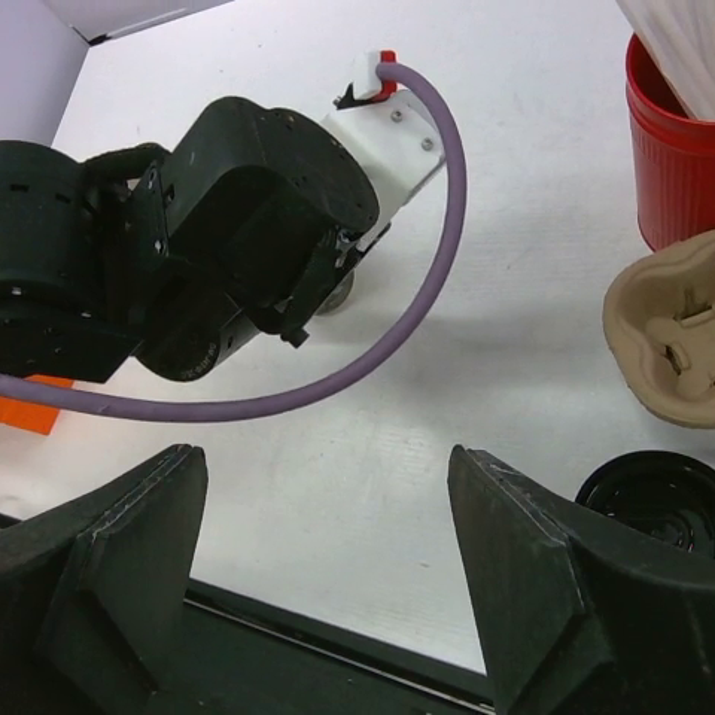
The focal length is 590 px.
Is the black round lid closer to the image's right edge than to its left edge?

Yes.

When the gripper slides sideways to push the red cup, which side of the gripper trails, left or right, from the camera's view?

Left.

